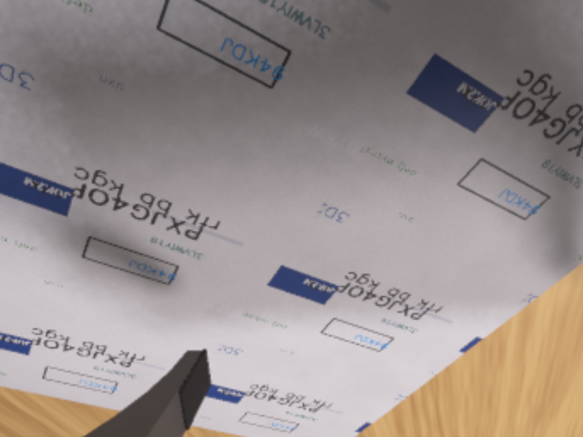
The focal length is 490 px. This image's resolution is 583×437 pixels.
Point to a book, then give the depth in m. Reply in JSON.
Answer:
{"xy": [322, 102], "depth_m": 0.101}

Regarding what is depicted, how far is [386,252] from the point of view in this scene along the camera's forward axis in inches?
5.02

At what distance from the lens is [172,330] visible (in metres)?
0.159

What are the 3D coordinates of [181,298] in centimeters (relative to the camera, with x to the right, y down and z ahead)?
(-3.0, 2.3, 14.7)

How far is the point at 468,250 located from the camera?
124mm

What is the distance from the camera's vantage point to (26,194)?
0.126 meters

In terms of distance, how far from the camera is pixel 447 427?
0.765 ft

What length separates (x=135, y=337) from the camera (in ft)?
0.533

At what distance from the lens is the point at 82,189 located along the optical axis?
12.3cm

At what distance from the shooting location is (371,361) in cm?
16.3
